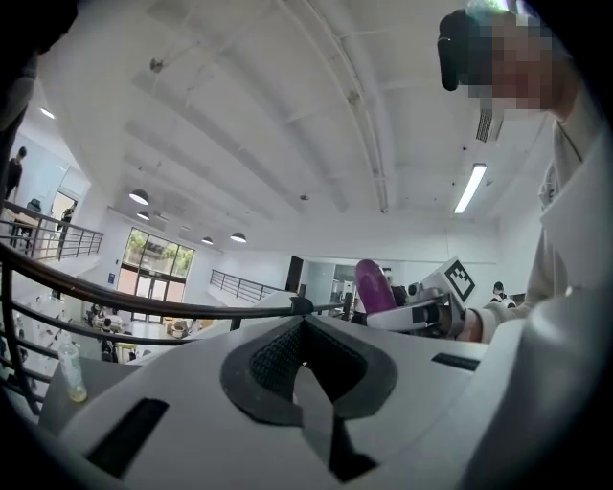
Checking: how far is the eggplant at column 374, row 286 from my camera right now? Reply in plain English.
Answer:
It's roughly 20 cm from the lens.
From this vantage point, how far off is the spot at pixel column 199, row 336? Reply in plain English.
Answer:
169 cm from the camera.
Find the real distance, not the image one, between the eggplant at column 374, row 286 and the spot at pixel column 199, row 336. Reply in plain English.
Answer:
Close to 260 cm.
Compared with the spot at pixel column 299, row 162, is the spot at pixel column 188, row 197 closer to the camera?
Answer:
Nope.
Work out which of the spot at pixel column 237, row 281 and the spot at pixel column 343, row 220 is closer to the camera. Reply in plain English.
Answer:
The spot at pixel column 343, row 220 sits closer.
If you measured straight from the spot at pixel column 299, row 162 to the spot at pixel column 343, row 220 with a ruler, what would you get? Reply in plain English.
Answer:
194 cm or so.
